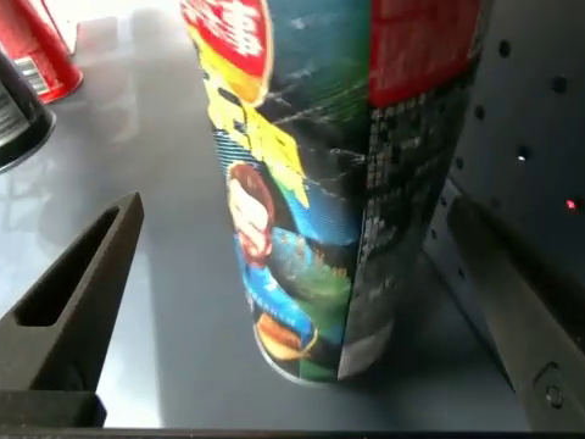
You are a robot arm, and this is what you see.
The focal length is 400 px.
Prompt: the standing can at x=310, y=183 further than 1.8 inches from cam
A: Yes
B: No
Response: A

Prompt: point x=1, y=177 further than 5.5 inches from cam
A: Yes
B: No
Response: A

Prompt: point x=430, y=194 further than 3 inches from cam
A: Yes
B: No
Response: A

Prompt: point x=277, y=301 further than 3.4 inches from cam
A: Yes
B: No
Response: A

Prompt: point x=327, y=238 further than 6 inches from cam
A: Yes
B: No
Response: B

Prompt: point x=396, y=370 further than 3 inches from cam
A: No
B: Yes
Response: B

Prompt: Can you tell how far point x=306, y=366 is from the camera?
A: 26.9 inches
B: 13.2 inches
C: 6.5 inches
Response: C

Prompt: Estimate how far from the lens point x=277, y=382 is.
A: 3.6 inches
B: 7.2 inches
Response: B

